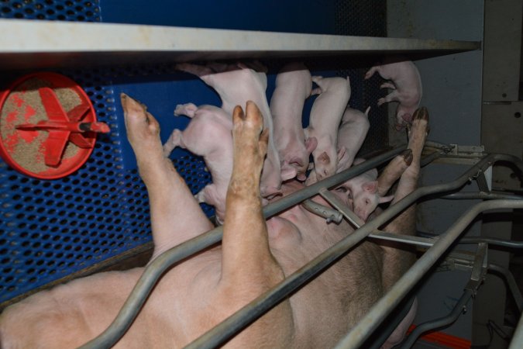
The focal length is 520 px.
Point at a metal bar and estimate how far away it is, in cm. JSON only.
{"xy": [404, 239], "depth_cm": 110.7}
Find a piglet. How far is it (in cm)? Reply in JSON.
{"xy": [239, 95], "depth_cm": 135.0}
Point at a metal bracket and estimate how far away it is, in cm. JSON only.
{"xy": [462, 154], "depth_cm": 195.1}
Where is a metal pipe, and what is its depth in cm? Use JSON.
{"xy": [323, 211], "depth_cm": 120.7}
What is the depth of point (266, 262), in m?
1.027
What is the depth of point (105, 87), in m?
1.152
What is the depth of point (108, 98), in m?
1.161
